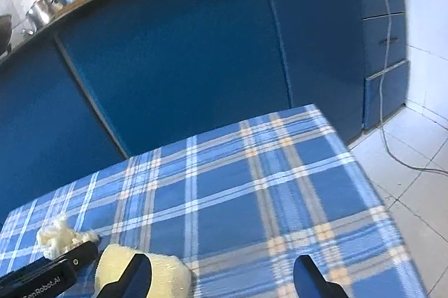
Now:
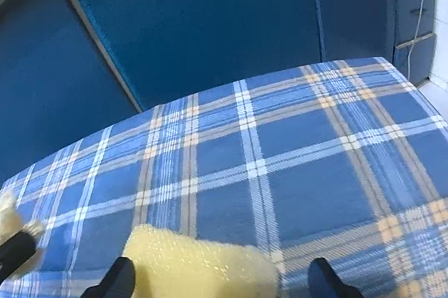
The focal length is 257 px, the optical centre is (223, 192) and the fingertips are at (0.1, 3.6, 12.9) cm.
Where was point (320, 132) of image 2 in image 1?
[240, 178]
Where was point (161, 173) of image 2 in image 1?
[130, 210]
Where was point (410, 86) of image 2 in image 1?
[328, 129]
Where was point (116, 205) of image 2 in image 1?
[99, 232]
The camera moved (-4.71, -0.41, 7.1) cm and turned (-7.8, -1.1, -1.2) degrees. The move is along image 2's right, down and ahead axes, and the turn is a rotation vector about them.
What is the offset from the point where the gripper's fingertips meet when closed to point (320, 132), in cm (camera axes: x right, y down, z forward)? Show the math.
Match in image 1: (240, 178)
Lens distortion: too large to triangulate
Depth by eye ≈ 16.9 cm
Right of the camera ≈ 6.8 cm
Down from the camera ≈ -4.2 cm
From the fingertips = (right, down, depth) - fingertips = (6.8, -4.2, 16.9) - (0.1, 3.6, 12.9) = (6.7, -7.8, 4.0) cm
Between the fingers? no
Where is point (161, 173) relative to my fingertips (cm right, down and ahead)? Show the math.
Match in image 1: (130, 210)
Lens distortion: too large to triangulate
Depth by eye ≈ 19.3 cm
Right of the camera = (x - centre x) · depth / focal length = (161 - 223) · 19.3 / 257 = -4.7 cm
Down from the camera = (y - centre y) · depth / focal length = (173 - 192) · 19.3 / 257 = -1.4 cm
From the fingertips = (right, down, depth) - fingertips = (-4.7, -1.4, 19.3) - (0.1, 3.6, 12.9) = (-4.8, -5.0, 6.4) cm
Between the fingers? no
